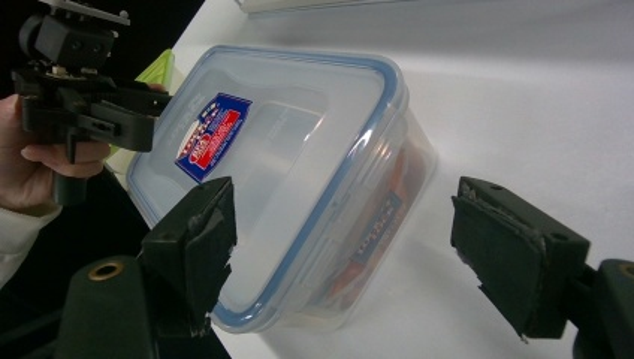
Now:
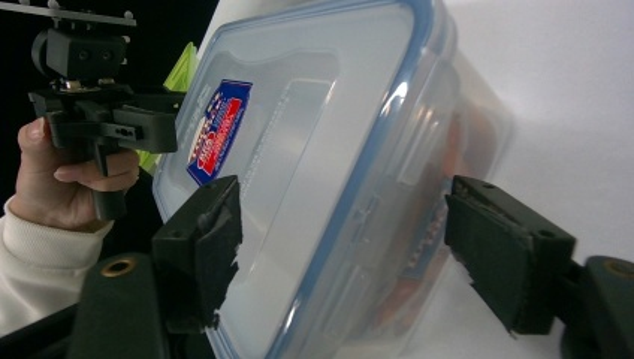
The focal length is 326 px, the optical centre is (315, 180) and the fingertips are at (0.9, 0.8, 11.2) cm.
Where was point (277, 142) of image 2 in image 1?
[272, 151]
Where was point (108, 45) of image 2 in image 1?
[100, 39]
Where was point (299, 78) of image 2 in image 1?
[295, 106]
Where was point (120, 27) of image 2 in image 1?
[112, 23]
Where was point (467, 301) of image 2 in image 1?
[398, 287]
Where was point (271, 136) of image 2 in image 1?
[268, 145]
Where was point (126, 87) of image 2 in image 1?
[109, 80]
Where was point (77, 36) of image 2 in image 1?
[74, 28]
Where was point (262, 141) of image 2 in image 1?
[258, 149]
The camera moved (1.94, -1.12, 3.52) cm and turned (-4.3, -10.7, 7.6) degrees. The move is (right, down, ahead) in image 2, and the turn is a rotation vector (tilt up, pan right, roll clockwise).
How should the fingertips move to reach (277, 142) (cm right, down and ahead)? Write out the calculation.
In image 1: (272, 151)
Lens distortion: small
Corrected for the turn = (272, 151) rotated by (4.3, 10.7, -7.6) degrees = (328, 128)
Disparity in x = 328 - 277 = 51 px
Pixels from centre = 328 - 315 = 13 px
Depth = (focal length * move right - pixels from centre * move ahead) / disparity = (326 * 1.94 - 13 * 3.52) / 51 = (632.44 - 45.76) / 51 = 586.68 / 51 = 11.5 cm
Right of the camera = (x - centre x) * depth / focal length = (277 - 315) * 11.5 / 326 = -1.3 cm
Down from the camera = (y - centre y) * depth / focal length = (142 - 180) * 11.5 / 326 = -1.3 cm
From the fingertips = (right, down, depth) - fingertips = (-1.3, -1.3, 11.5) - (0.9, 0.8, 11.2) = (-2.2, -2.1, 0.3) cm
Would the fingertips close on that exact spot? no
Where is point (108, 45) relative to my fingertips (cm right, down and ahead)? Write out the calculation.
In image 1: (100, 39)
Lens distortion: small
Corrected for the turn = (100, 39) rotated by (4.3, 10.7, -7.6) degrees = (157, 49)
Disparity in x = 157 - 108 = 49 px
Pixels from centre = 157 - 315 = -158 px
Depth = (focal length * move right - pixels from centre * move ahead) / disparity = (326 * 1.94 - (-158) * 3.52) / 49 = (632.44 - (-556.16)) / 49 = 1188.6 / 49 = 24.3 cm
Right of the camera: about -15.6 cm
Down from the camera: about -10.2 cm
From the fingertips = (right, down, depth) - fingertips = (-15.6, -10.2, 24.3) - (0.9, 0.8, 11.2) = (-16.5, -11.0, 13.1) cm
Would the fingertips close on that exact spot? no
